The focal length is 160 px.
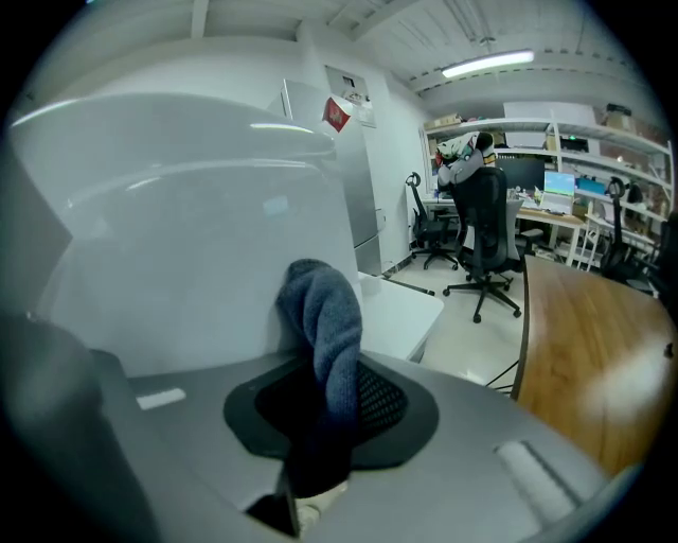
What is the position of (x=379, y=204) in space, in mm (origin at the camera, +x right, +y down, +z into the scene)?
(401, -629, 1437)

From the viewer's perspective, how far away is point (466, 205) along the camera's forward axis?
0.891 m

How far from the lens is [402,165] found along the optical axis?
5.093 ft

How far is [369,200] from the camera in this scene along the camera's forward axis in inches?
36.11

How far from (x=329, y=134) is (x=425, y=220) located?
4.782ft

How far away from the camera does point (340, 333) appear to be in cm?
8.4

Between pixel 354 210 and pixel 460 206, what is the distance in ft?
2.714

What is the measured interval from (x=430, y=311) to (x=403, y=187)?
1.826 metres

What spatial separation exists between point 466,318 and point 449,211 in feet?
5.072

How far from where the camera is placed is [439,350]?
88.3 cm

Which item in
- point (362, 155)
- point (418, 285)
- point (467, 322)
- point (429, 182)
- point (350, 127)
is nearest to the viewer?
point (350, 127)

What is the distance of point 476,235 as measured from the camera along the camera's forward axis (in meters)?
0.857

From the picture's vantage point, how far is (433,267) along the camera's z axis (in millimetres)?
1792

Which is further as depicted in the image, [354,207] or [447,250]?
[447,250]

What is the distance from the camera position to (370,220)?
0.956 meters

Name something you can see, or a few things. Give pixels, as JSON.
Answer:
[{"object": "dark blue cloth", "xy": [323, 313]}]

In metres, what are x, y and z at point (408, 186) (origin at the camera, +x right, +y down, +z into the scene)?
(0.824, -0.980, 1.656)

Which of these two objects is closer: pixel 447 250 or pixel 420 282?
pixel 420 282
